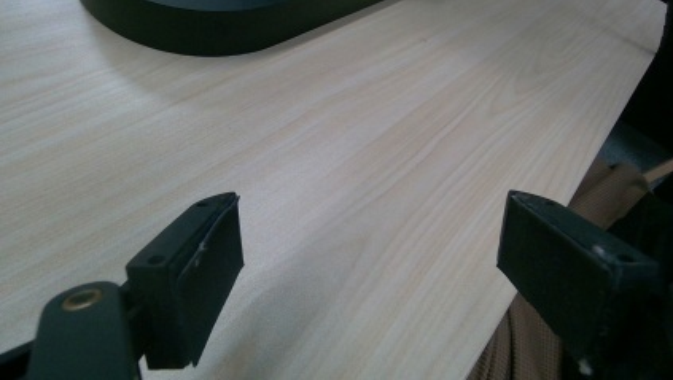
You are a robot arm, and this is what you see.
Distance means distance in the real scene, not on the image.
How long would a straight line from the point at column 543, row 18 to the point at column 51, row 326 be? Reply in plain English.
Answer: Going straight from the point at column 543, row 18 to the point at column 51, row 326 covers 423 millimeters.
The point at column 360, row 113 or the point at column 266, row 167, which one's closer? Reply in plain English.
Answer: For the point at column 266, row 167 versus the point at column 360, row 113, closer to the camera is the point at column 266, row 167.
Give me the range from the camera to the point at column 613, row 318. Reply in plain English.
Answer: The distance from the camera to the point at column 613, row 318 comes out to 63 millimeters.
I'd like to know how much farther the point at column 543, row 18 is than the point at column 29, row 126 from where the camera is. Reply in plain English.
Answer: The distance from the camera to the point at column 543, row 18 minus the distance to the point at column 29, row 126 comes out to 180 millimeters.
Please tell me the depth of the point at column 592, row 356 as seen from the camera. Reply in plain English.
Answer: Relative to the camera, the point at column 592, row 356 sits at a depth of 67 millimeters.
